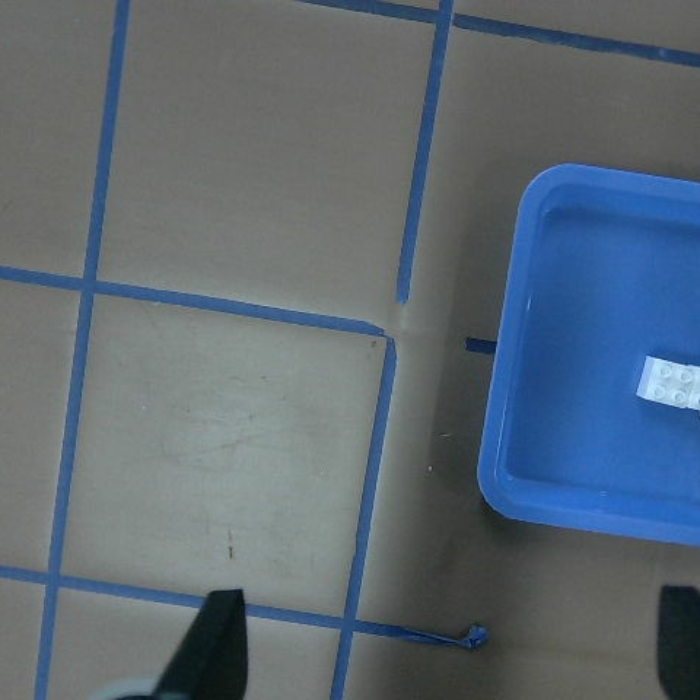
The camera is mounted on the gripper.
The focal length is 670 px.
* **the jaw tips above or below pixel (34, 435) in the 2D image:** Below.
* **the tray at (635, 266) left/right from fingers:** Right by 166 millimeters.
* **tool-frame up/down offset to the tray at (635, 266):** Up by 86 millimeters.
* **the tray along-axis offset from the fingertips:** 369 millimeters.
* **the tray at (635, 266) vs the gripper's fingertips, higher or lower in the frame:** Higher.
